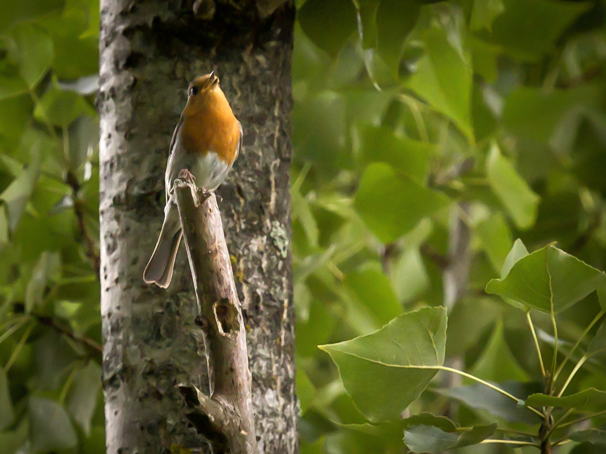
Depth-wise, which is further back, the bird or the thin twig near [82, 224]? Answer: The thin twig
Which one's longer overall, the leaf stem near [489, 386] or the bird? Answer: The bird
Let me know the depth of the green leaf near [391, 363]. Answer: 19.6 inches
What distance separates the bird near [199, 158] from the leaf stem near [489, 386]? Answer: 8.7 inches
